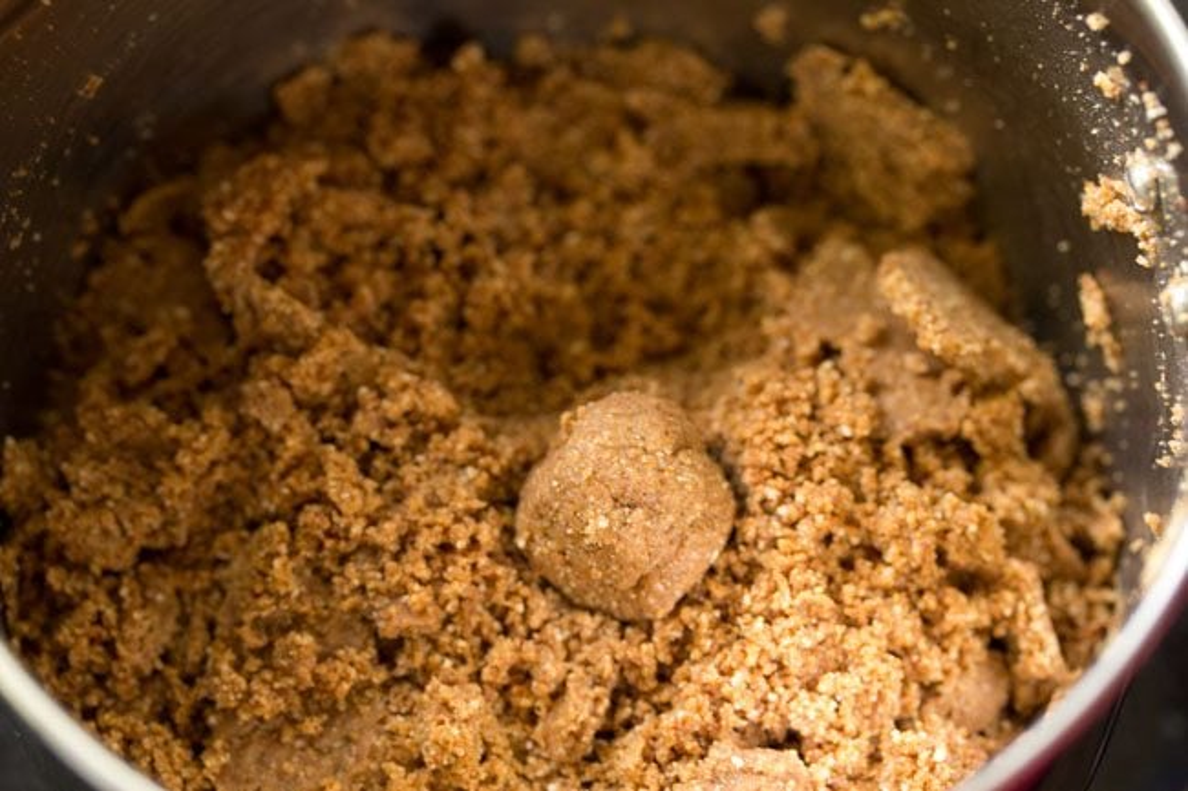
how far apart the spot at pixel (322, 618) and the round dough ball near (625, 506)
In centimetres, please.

5.2cm

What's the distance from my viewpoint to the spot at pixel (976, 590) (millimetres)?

384mm

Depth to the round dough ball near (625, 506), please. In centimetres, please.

36.9cm

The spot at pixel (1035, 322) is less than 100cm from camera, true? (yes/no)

yes

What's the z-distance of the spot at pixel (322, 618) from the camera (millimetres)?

373mm

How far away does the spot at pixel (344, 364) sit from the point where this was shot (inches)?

15.4in

